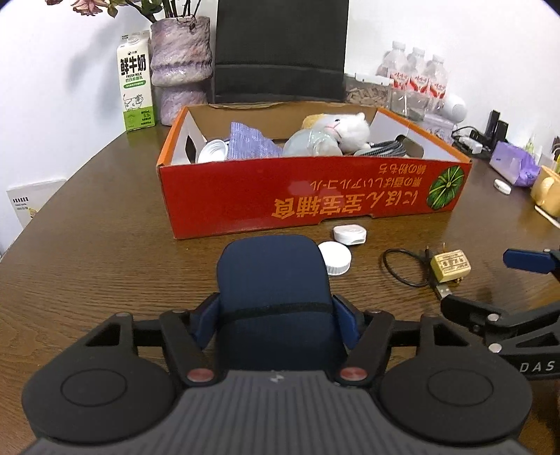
1. What's the depth to point x=123, y=238? Give it in millimetres.
216 mm
2. what depth is point x=98, y=314 at
Give it in millimetres.
152 mm
3. Estimate the real-world distance between point x=398, y=358 and point x=123, y=238. Give it in millimetres.
246 mm
4. Find the distance between point x=156, y=32 and the camera. Give it in millimetres.
355 mm
5. point x=398, y=358 further from lens than point x=434, y=285
True or false?
false
6. How far is point x=216, y=314 from me, looking through this camera? Give it in millimetres.
131 mm
7. Calculate the distance from point x=405, y=98 to point x=98, y=314. Give it in millimetres.
637 mm
8. Measure the straight-line distance from point x=216, y=314 to point x=156, y=32. Give it in millimetres.
532 mm
